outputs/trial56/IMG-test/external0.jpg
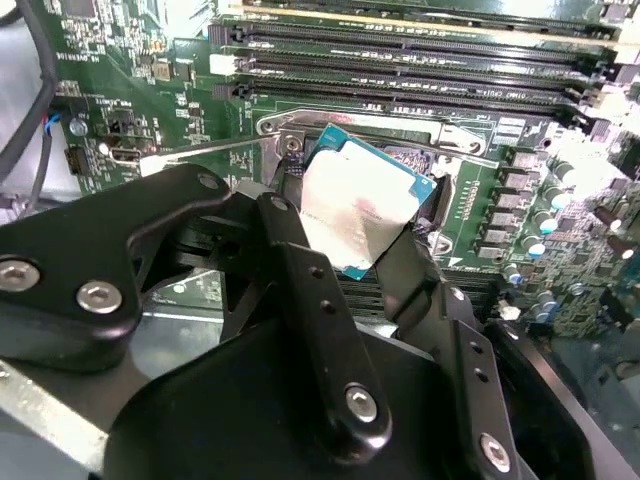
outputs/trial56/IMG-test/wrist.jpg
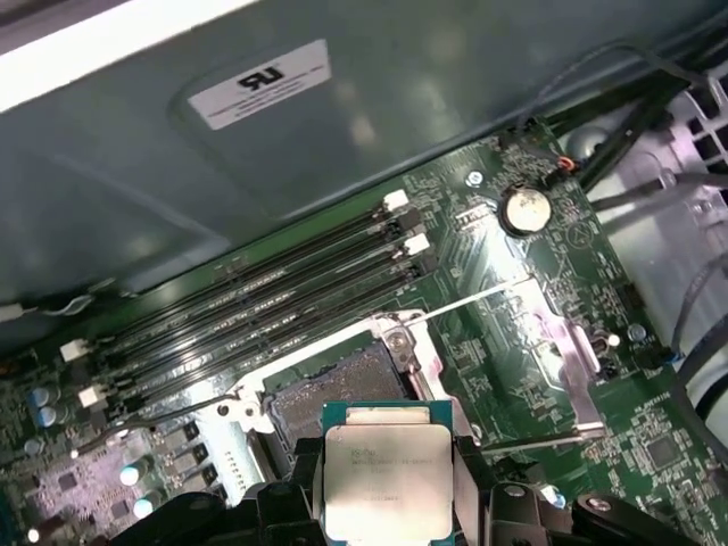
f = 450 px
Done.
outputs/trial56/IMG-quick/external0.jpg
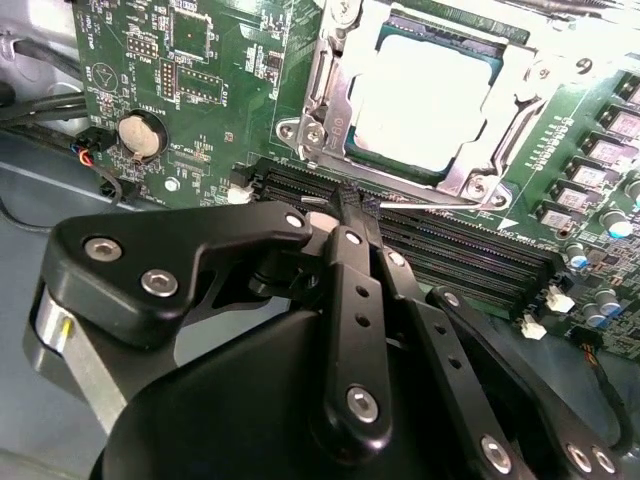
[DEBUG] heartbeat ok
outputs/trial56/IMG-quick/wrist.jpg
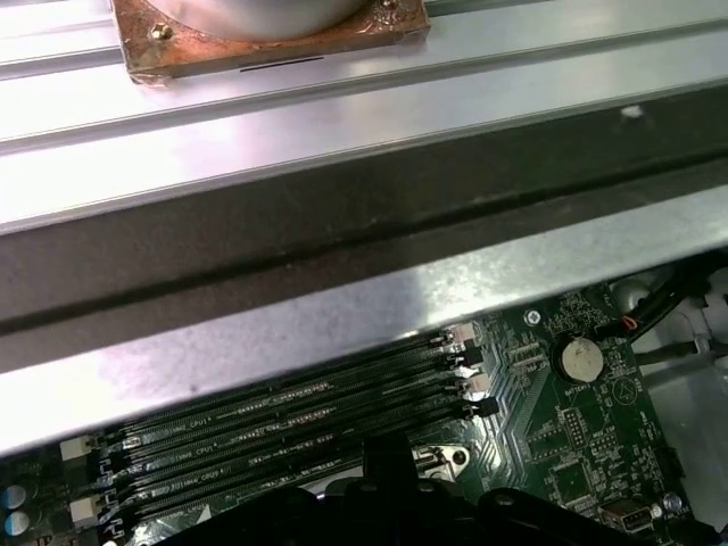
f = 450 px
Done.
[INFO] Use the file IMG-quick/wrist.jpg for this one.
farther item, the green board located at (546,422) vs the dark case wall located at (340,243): The green board
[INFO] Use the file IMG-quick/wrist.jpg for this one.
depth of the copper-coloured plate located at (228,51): 22.2 cm
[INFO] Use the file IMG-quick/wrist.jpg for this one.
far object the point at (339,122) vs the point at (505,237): The point at (339,122)
